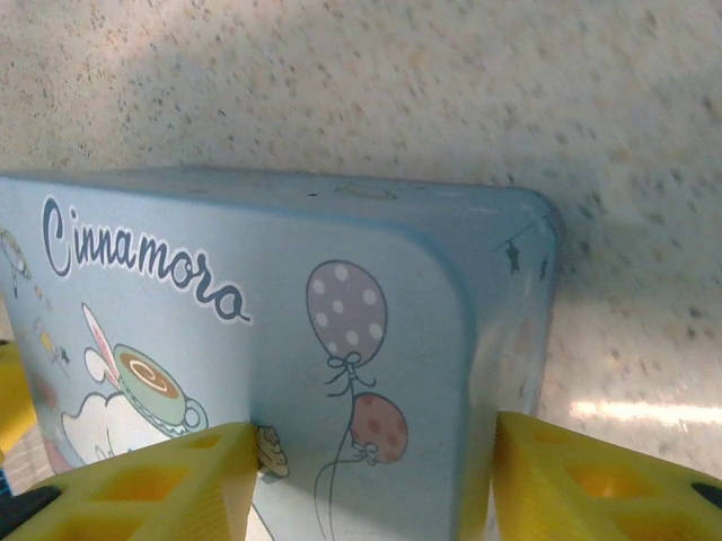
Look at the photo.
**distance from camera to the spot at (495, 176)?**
12.3 centimetres

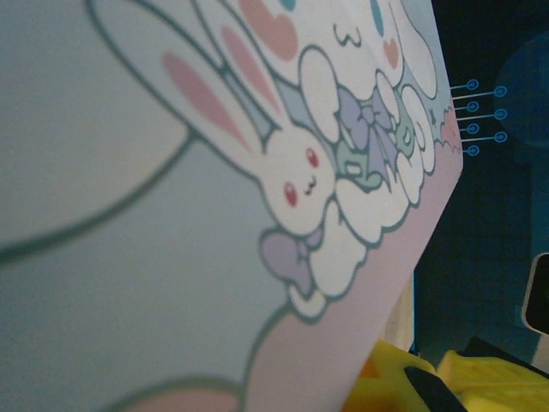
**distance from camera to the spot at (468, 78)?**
56.0 centimetres

